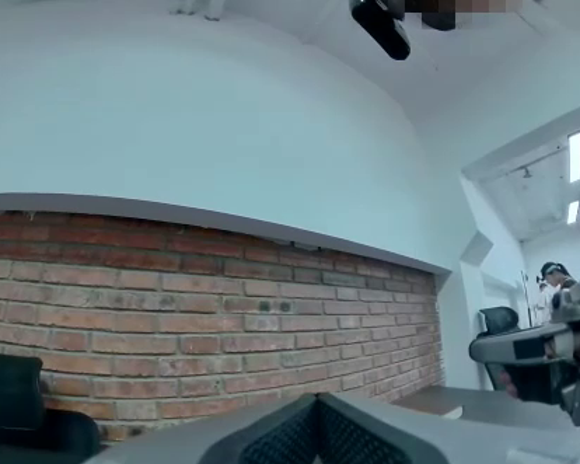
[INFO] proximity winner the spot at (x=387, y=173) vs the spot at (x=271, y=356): the spot at (x=271, y=356)
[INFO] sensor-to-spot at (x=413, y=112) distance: 174 cm
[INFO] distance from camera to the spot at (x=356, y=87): 133 cm
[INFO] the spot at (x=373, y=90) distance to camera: 151 cm
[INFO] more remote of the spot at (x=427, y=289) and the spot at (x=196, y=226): the spot at (x=427, y=289)
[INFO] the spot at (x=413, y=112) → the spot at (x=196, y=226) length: 211 cm
